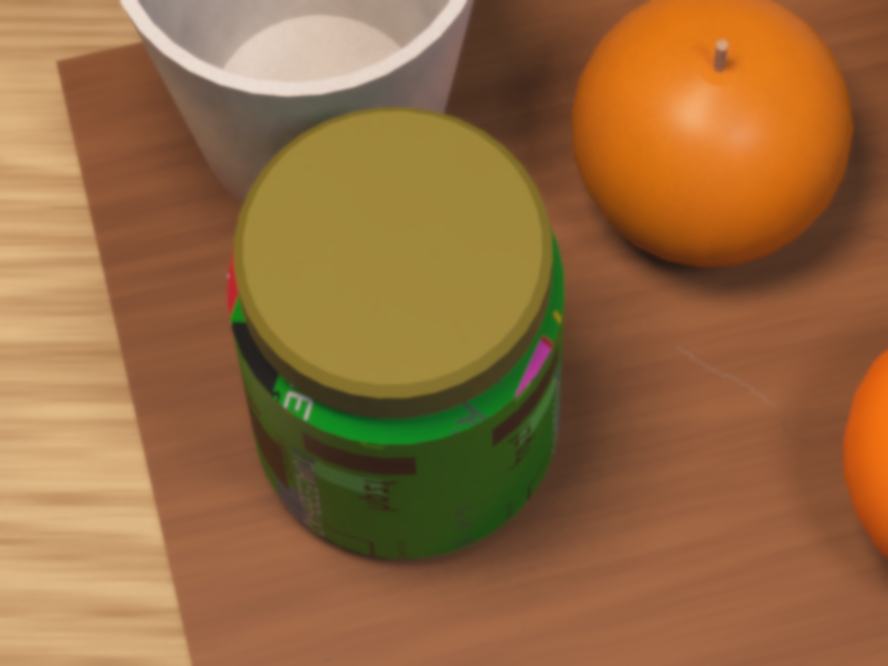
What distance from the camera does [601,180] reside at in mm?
700

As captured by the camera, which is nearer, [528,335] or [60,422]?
[528,335]

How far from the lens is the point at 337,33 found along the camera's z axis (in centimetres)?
75.1

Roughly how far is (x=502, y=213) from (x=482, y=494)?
7.2 cm

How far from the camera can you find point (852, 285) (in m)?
0.728

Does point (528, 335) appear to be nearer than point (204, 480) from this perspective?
Yes

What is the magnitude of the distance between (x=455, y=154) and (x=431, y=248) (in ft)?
0.068

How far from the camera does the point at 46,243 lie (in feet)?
2.418

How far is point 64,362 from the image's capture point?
726 millimetres

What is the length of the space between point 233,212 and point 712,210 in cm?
11.7

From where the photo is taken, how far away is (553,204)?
738mm

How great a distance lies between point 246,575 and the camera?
2.311 feet

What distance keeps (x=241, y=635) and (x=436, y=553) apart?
0.046 m

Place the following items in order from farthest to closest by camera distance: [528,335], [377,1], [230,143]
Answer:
[377,1], [230,143], [528,335]

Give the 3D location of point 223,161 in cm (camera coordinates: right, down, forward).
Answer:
(-4.9, -3.8, 71.1)

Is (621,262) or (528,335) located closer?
(528,335)

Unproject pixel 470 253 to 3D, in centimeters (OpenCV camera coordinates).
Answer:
(0.5, -1.6, 62.8)

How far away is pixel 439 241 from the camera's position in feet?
2.063

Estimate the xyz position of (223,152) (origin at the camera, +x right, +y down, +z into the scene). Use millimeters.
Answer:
(-48, -39, 702)

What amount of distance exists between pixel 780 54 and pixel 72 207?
0.168 metres

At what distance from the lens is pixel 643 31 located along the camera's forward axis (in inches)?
27.39

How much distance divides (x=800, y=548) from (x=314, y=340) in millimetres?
140

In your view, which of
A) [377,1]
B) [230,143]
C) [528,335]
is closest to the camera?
[528,335]
